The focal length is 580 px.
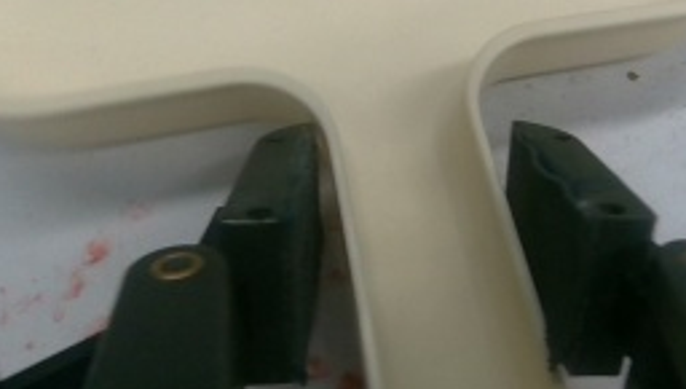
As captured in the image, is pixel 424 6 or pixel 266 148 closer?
pixel 266 148

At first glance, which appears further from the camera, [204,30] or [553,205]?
[204,30]

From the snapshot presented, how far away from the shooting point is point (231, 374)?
0.06 m

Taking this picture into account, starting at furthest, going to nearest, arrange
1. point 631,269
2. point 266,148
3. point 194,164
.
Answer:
point 194,164, point 266,148, point 631,269

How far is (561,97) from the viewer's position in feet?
0.38

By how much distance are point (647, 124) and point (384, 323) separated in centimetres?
6.7

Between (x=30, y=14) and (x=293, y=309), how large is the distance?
8.6 centimetres

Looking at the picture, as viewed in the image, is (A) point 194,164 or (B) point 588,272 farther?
(A) point 194,164

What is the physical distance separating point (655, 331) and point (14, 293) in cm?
10.6

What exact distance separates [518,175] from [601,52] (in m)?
0.04

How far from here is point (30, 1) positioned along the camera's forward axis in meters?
0.12

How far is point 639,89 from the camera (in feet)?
0.38

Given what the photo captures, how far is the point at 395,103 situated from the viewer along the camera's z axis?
0.361 feet

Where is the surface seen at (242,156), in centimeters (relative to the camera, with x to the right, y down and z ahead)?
(-1.8, -0.7, 11.0)

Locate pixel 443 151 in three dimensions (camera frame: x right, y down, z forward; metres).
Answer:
(0.018, -0.008, 0.105)

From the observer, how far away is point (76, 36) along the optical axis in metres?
0.12

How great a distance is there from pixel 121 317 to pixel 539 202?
0.06m

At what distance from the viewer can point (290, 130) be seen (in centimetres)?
10.2

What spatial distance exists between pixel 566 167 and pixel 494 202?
15mm

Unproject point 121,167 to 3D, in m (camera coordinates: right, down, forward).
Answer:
(-0.043, -0.005, 0.117)

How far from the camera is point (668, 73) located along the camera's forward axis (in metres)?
0.12

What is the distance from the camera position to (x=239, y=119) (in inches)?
4.30

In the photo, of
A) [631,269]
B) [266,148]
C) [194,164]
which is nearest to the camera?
[631,269]
